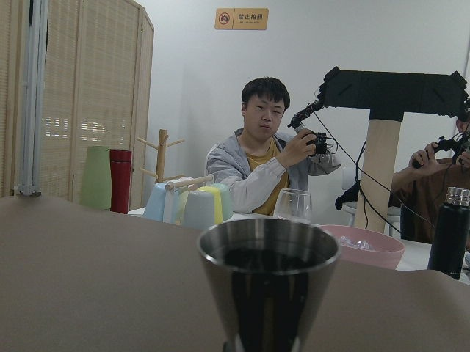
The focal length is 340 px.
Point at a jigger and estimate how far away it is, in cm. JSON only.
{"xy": [261, 318], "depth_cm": 12.1}
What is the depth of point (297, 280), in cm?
11.8
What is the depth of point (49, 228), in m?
0.57
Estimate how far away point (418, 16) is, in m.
2.21
